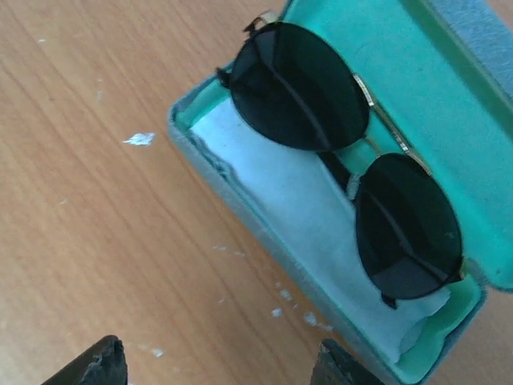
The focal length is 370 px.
Hand cam up/down from the gripper axis for the case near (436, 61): Up.
lateral correction for the case: Right: 7.3 centimeters.
the case range from camera: 12.4 centimeters.
